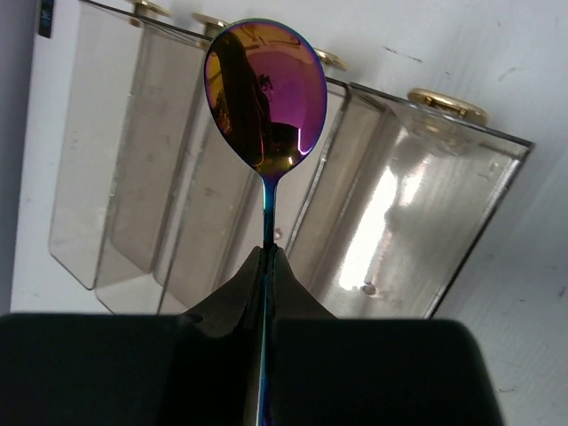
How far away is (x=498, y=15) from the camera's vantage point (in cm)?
18.0

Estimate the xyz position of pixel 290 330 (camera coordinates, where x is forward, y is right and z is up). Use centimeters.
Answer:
(3.3, 0.1, -1.1)

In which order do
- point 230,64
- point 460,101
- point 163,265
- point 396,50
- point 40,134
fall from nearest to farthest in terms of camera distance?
point 230,64 < point 460,101 < point 396,50 < point 163,265 < point 40,134

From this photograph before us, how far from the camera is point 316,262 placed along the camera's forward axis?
9.81 inches

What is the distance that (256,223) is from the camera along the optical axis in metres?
0.274

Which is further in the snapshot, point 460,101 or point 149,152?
point 149,152

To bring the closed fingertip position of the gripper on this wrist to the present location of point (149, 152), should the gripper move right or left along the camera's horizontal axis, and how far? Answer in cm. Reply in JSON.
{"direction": "left", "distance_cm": 10.2}

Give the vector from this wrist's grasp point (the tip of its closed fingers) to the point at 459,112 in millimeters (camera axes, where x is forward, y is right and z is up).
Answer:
(7, 86, 65)

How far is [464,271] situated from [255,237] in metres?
0.149

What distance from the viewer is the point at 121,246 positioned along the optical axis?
0.980 feet

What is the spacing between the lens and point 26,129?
464mm

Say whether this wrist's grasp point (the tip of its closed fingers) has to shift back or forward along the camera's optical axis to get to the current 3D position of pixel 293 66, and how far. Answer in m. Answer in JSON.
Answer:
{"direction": "back", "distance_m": 0.038}

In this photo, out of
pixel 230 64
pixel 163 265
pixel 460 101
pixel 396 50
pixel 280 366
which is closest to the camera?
pixel 280 366

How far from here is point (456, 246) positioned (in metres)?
0.201

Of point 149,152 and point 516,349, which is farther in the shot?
point 149,152

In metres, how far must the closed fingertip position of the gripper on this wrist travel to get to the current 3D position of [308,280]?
0.111

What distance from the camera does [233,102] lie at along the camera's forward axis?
4.49 inches

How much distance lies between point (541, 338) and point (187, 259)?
26.4cm

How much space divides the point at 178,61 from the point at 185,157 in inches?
3.18

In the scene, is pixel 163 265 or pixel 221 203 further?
pixel 163 265

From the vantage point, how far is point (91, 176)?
337mm

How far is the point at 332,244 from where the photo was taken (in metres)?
0.242

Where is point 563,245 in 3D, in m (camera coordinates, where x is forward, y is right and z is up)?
(0.176, 0.143, -0.014)

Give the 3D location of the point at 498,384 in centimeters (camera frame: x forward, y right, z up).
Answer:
(19.8, 12.4, -9.6)

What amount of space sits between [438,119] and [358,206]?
0.088 m

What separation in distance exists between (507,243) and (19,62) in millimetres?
551

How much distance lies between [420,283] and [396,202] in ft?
0.170
